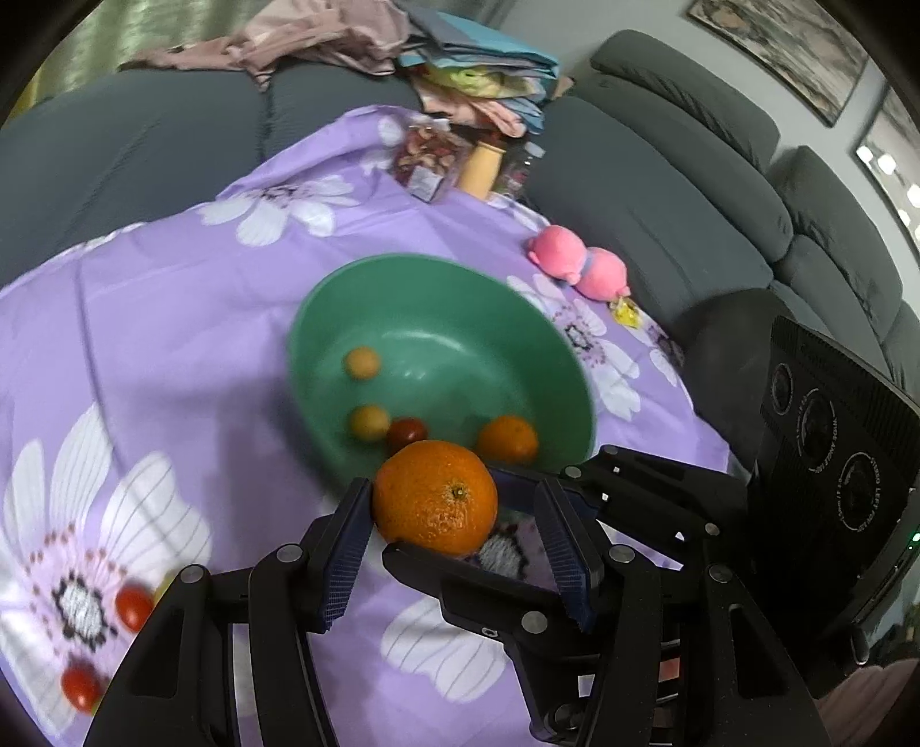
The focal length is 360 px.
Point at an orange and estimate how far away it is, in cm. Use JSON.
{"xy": [436, 496], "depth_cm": 10.4}
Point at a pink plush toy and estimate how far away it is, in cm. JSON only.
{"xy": [595, 270], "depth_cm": 51.6}
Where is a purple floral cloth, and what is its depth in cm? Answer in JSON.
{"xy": [173, 320], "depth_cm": 22.2}
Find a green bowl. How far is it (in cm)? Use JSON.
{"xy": [467, 354], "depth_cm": 31.6}
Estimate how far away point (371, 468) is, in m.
0.226
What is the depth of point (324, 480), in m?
0.187
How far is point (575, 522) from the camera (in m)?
0.090
